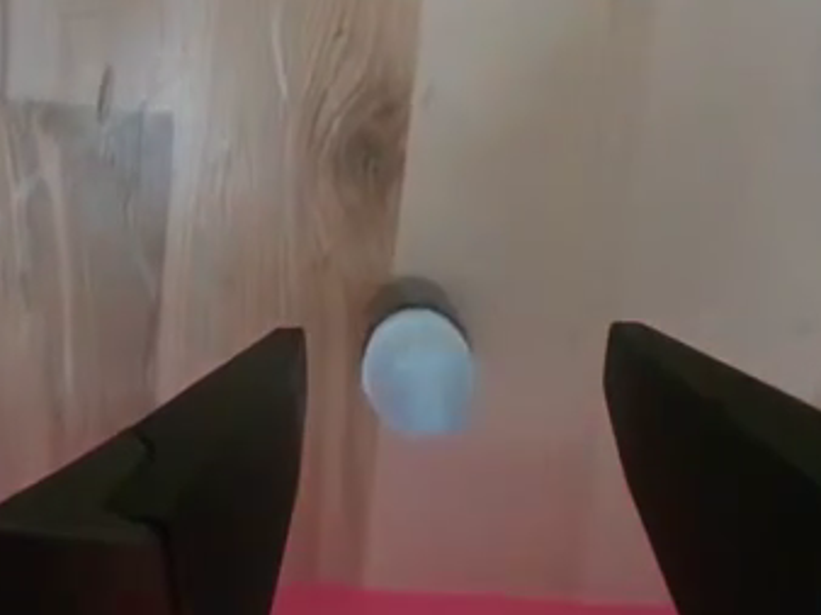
Quick check: width of the pale cap (inches)? Digits only.
=> 0.7
From where this photo was taken, how far away is the pale cap (inches)? Digits only.
=> 4.7
